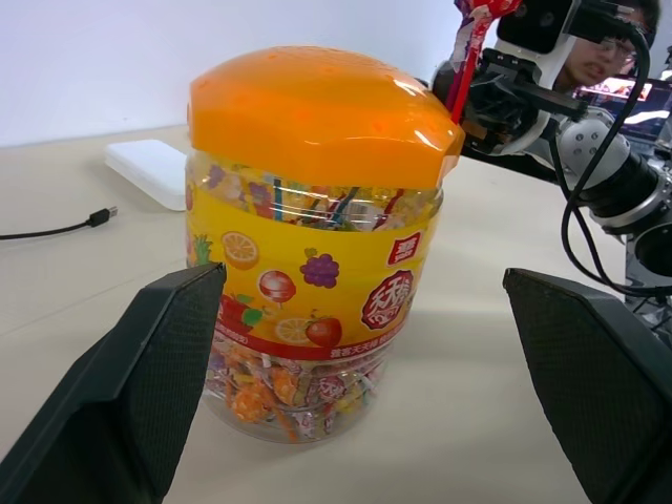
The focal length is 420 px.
The nearer to the camera, of the jar at 316,253 and the spot at 203,266, is the spot at 203,266.
The camera sees the spot at 201,196 at a depth of 18.4 cm.
The spot at 309,95 sits 16.1 cm from the camera.
By my estimate, the spot at 251,104 is 16.2 cm from the camera.
The real-world distance between the jar at 316,253 and the spot at 433,111 is approximately 7.9 cm.
Along the camera's viewing axis, the spot at 85,226 is 41.1 cm out.
The photo places the spot at 433,111 at a depth of 17.7 cm.
The Euclidean distance from the spot at 309,95 to the spot at 251,104 measures 2.3 cm.
